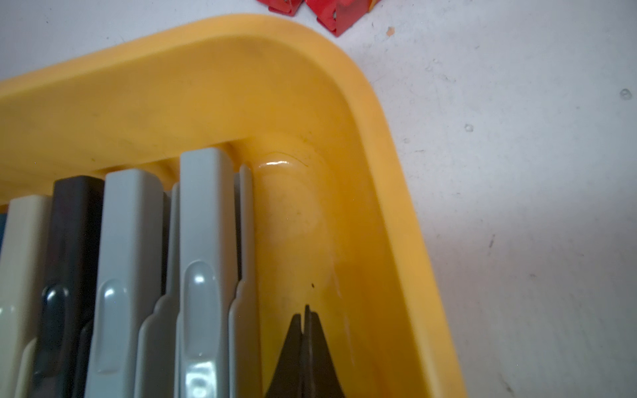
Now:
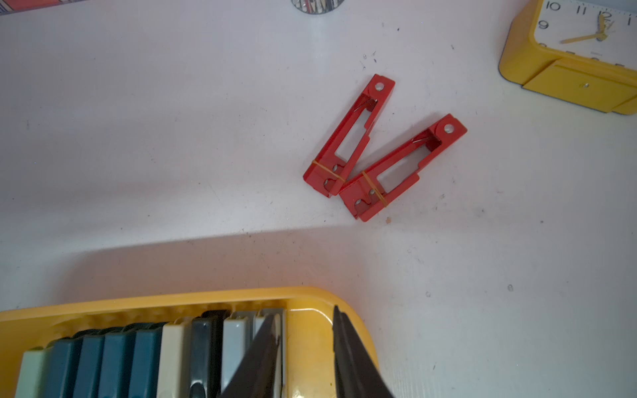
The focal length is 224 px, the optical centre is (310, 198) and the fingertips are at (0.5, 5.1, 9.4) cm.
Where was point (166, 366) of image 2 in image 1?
[7, 264]
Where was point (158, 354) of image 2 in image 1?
[2, 247]
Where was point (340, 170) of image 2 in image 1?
out of view
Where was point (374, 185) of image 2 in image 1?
out of view
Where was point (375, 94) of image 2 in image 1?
out of view
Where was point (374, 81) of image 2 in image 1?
out of view
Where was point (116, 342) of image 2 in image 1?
out of view
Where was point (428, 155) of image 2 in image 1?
out of view
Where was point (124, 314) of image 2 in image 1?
out of view
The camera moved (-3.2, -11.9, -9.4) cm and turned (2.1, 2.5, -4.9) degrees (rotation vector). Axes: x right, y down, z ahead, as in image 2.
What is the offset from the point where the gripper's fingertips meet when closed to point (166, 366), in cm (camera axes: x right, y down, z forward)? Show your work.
In image 1: (7, 264)
Lens distortion: small
Corrected for the turn = (7, 264) rotated by (-2.1, -2.5, 4.9) degrees = (-31, 249)
Shift in x = -31 − 166 = -197 px
Pixels from centre = -31 − 310 = -341 px
Depth = (focal length × move right − pixels from centre × move ahead) / shift = (224 × (-3.2) − (-341) × (-9.4)) / (-197) = (-716.8 − 3205.4) / (-197) = -3922.2 / (-197) = 19.9 cm
Right of the camera ≈ -12.8 cm
Down from the camera ≈ 14.0 cm
Offset = (right, down, depth) − fingertips = (-12.8, 14.0, 19.9) − (0.5, 5.1, 9.4) = (-13.3, 8.9, 10.5) cm
Between the fingers? no
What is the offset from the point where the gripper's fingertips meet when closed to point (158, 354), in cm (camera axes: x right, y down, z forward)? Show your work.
In image 1: (2, 247)
Lens distortion: small
Corrected for the turn = (2, 247) rotated by (-2.1, -2.5, 4.9) degrees = (-34, 230)
Shift in x = -34 − 158 = -192 px
Pixels from centre = -34 − 310 = -344 px
Depth = (focal length × move right − pixels from centre × move ahead) / shift = (224 × (-3.2) − (-344) × (-9.4)) / (-192) = (-716.8 − 3233.6) / (-192) = -3950.4 / (-192) = 20.6 cm
Right of the camera ≈ -14.0 cm
Down from the camera ≈ 13.4 cm
Offset = (right, down, depth) − fingertips = (-14.0, 13.4, 20.6) − (0.5, 5.1, 9.4) = (-14.5, 8.3, 11.2) cm
Between the fingers? no
